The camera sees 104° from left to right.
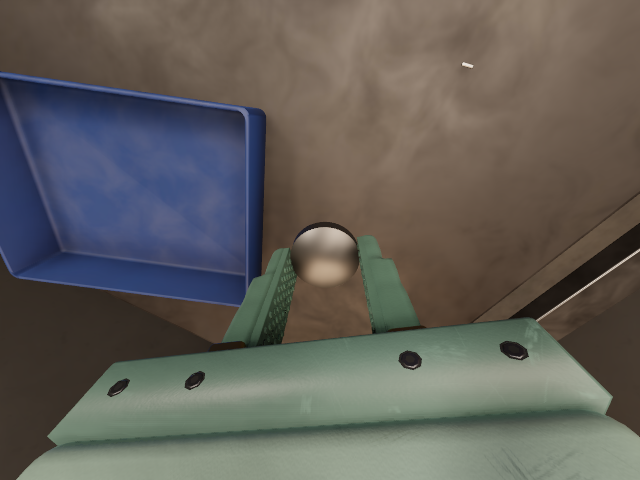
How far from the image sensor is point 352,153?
261 mm

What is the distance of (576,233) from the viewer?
0.29 m

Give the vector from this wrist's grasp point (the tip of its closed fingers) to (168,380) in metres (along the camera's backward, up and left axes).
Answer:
(0.090, -0.025, 0.041)

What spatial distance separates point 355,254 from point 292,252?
3.6 cm

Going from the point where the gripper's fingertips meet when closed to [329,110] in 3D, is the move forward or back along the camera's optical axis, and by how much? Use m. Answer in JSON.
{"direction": "forward", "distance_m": 0.092}

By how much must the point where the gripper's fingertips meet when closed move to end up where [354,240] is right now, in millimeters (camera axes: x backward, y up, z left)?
(10, 10, -16)

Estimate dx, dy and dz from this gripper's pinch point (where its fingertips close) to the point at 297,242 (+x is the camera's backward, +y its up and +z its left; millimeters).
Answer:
(12, 8, 16)

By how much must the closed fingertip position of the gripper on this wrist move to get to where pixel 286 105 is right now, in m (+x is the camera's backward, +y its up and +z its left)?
(-0.092, 0.140, 0.036)

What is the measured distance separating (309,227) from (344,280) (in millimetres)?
38

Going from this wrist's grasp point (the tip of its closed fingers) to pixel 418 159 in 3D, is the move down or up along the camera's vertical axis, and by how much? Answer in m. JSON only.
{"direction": "up", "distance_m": 0.093}

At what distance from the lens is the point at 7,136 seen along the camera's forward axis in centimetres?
25.3

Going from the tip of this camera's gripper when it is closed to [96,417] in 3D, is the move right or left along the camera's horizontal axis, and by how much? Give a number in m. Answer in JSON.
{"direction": "left", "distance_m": 0.054}

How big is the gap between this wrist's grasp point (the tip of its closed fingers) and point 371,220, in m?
0.15

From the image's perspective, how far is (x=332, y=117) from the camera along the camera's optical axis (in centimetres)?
24.7

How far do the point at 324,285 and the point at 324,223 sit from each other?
0.04 m

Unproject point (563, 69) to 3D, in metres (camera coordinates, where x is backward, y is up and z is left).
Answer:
(-0.223, 0.150, -0.215)

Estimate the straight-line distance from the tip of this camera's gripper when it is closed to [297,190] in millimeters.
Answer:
147

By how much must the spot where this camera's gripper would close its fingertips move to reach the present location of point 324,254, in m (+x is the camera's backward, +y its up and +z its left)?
(0.014, 0.002, 0.001)

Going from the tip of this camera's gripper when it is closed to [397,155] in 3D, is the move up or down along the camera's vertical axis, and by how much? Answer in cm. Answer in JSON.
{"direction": "up", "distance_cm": 9.7}

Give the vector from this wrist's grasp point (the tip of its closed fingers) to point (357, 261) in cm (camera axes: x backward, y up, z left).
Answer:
(0.8, -0.2, -1.8)
